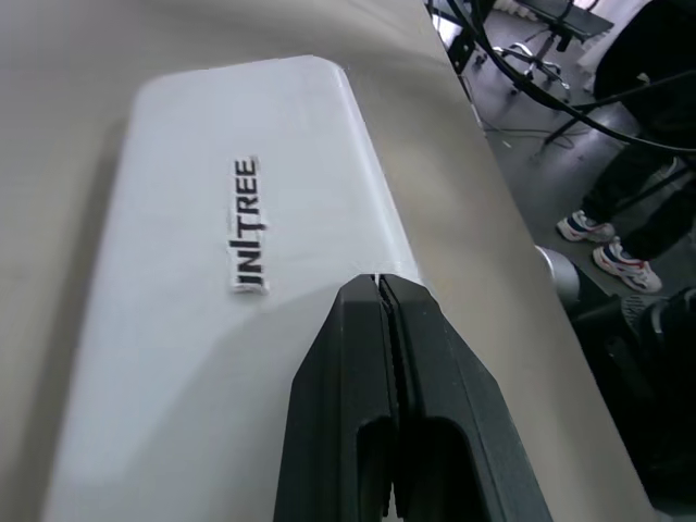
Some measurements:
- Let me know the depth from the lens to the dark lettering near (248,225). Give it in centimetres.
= 12.1
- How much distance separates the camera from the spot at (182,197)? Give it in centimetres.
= 12.7
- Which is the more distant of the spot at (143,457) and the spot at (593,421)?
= spot at (593,421)
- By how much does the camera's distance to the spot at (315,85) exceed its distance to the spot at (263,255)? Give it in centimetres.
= 4.4
